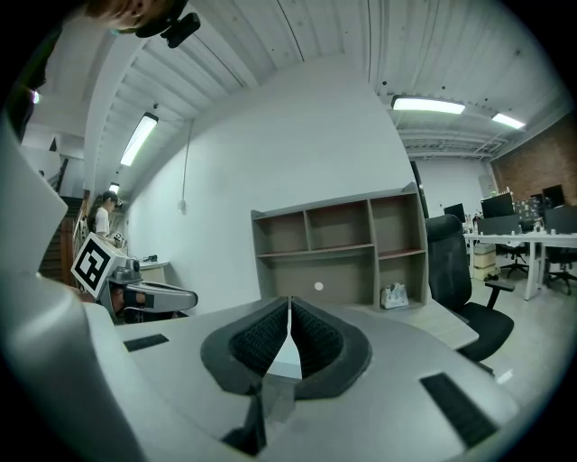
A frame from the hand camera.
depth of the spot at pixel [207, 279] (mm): 1095
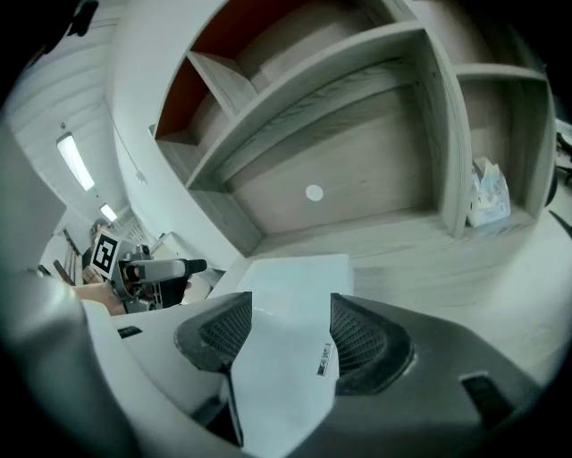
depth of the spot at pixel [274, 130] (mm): 278
